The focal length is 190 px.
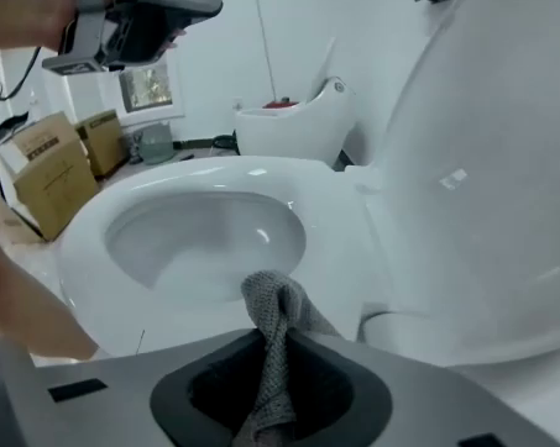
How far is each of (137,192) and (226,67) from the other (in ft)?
5.667

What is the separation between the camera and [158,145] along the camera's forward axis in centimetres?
149.4

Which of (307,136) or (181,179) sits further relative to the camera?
(307,136)

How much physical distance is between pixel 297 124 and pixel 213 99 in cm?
118.0

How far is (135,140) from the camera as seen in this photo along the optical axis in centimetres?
133.5

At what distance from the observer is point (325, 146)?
3.093 ft

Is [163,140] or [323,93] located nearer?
[323,93]

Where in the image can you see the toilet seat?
[336,205]

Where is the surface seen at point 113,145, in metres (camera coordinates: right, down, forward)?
(-1.566, -0.775, 1.364)

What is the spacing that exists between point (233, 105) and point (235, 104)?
2.7cm

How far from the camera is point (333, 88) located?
78.9cm

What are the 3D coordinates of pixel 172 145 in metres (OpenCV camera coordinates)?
(-1.052, -0.791, 1.643)

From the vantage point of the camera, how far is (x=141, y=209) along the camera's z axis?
0.292 metres

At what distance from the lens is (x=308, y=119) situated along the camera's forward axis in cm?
85.8

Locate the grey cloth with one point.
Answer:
(270, 334)

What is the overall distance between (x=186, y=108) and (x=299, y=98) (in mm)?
1087

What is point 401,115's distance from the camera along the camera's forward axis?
0.850ft

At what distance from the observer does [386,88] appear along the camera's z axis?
82.7 centimetres
